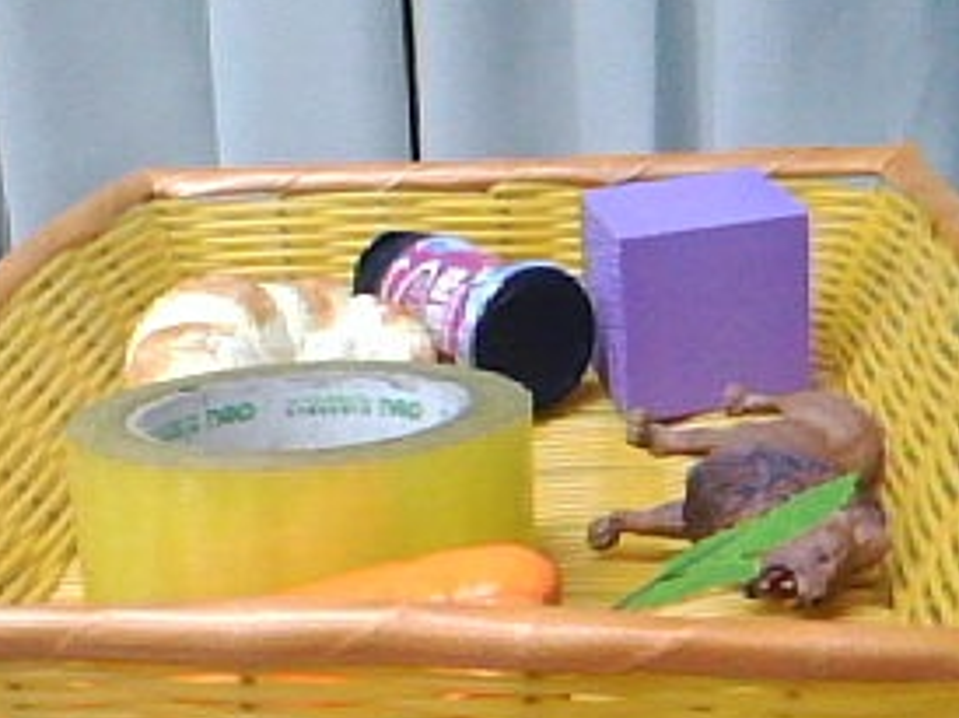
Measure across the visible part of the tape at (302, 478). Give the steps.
Real size: about 10.2 cm
Opposite edges: (73, 495), (530, 460)
Apparent size = sqrt((530 - 73)^2 + (495 - 460)^2) = 458 px
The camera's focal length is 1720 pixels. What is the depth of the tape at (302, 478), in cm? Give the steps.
Distance from the camera = focal length * real size / apparent size = 1720 * 10.2 / 458 = 38.3 cm
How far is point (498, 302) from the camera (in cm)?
52.3
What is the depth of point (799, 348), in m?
0.530
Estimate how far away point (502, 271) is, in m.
0.527
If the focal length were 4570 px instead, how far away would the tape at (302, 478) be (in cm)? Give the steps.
Distance from the camera = focal length * real size / apparent size = 4570 * 10.2 / 458 = 101.8 cm
